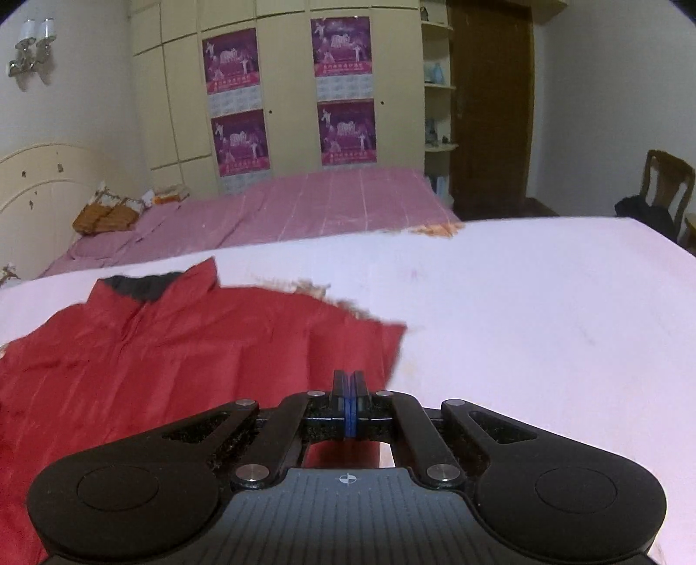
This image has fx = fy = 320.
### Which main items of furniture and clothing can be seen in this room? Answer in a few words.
Bed, chair, cupboards, shelves, jacket

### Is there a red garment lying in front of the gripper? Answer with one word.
Yes

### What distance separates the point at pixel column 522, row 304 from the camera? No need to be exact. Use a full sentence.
The point at pixel column 522, row 304 lies at roughly 1 foot from the camera.

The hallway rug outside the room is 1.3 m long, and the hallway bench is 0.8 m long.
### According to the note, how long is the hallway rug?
1.3 m

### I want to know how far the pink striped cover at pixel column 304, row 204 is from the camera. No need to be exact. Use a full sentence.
The depth at the pink striped cover at pixel column 304, row 204 is 4 feet.

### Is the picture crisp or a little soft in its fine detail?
A little soft

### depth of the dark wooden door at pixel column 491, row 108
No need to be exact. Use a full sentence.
From the lens, the dark wooden door at pixel column 491, row 108 is about 7 feet away.

